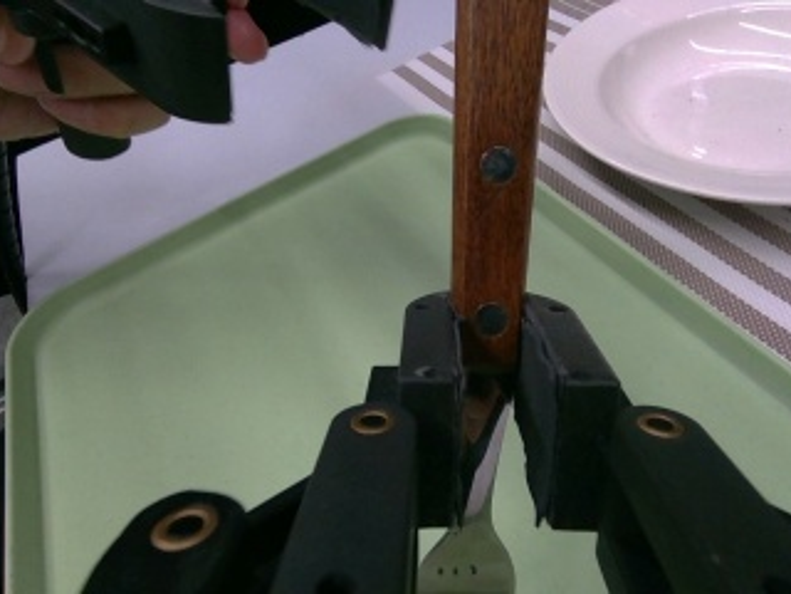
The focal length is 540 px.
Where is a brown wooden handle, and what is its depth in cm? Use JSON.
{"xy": [500, 30], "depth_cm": 7.2}
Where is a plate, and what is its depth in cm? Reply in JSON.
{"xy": [750, 102], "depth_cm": 28.6}
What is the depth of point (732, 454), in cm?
17.9
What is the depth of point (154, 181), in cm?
37.2
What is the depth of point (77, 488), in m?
0.222
